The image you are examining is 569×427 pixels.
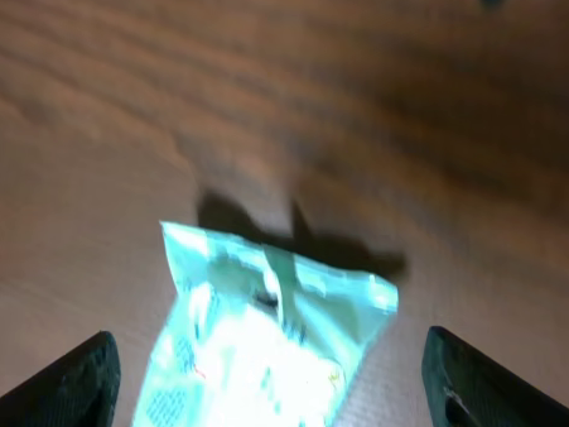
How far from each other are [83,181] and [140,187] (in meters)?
0.029

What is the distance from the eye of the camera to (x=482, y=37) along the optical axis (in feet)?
0.431

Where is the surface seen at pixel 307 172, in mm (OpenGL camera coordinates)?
(8, 15, -149)

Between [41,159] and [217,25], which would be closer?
[217,25]

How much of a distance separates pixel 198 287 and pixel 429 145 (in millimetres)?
91

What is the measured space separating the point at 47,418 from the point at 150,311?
4.32 inches

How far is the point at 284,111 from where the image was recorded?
0.149 m

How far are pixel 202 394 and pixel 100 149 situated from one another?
107mm

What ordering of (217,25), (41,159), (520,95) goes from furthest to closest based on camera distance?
(41,159)
(217,25)
(520,95)

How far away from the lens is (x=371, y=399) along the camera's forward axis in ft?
0.502

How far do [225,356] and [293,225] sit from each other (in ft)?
0.171

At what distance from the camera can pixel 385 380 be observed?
0.495 ft

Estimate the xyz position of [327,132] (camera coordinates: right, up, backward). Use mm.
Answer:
(15, 29, -146)

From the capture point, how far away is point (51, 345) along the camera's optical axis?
18.9 cm

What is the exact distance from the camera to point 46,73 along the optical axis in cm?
17.2

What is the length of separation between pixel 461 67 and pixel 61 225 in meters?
0.172

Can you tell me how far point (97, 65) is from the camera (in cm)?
16.6

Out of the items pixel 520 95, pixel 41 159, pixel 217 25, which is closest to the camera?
pixel 520 95

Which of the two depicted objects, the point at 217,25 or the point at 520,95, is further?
the point at 217,25

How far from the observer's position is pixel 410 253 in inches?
5.66

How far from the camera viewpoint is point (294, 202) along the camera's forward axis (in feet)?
0.498

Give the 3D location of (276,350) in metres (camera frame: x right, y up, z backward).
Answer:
(-0.003, -0.044, -0.132)

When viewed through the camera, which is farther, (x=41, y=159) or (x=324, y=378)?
(x=41, y=159)
